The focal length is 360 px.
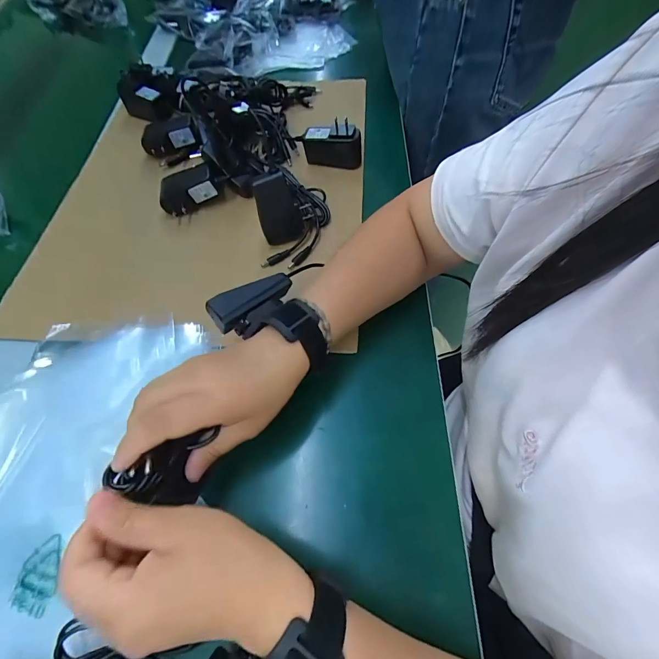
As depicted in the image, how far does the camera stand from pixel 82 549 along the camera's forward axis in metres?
0.184

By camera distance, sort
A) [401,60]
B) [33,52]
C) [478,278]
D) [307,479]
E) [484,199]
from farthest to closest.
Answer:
[33,52] → [401,60] → [307,479] → [478,278] → [484,199]

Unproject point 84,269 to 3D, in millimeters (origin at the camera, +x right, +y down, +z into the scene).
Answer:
(-382, -93, 568)

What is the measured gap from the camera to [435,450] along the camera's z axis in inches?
14.89

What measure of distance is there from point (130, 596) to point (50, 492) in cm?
18.8

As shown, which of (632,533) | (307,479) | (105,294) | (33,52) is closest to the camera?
(632,533)

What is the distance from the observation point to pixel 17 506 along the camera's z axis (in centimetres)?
29.0

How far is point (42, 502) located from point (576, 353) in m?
0.395

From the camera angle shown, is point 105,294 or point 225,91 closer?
point 225,91

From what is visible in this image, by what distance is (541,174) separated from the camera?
203 mm

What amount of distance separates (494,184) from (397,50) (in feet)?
1.214

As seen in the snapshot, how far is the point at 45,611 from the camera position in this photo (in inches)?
10.33

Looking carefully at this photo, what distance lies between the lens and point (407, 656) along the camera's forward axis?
0.228 m

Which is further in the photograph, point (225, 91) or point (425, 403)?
point (225, 91)

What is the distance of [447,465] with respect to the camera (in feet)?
1.228

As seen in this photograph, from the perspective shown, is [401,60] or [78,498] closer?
[78,498]

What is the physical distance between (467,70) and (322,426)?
47.0cm

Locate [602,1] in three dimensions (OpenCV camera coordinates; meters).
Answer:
(0.337, -0.404, 0.449)

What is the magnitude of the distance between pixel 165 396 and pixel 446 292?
42.0 centimetres

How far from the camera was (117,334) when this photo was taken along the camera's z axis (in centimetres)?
36.7

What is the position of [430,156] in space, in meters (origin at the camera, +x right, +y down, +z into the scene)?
(0.156, -0.269, 0.566)

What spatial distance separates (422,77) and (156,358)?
0.477 metres

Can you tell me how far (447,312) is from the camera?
1.784 feet
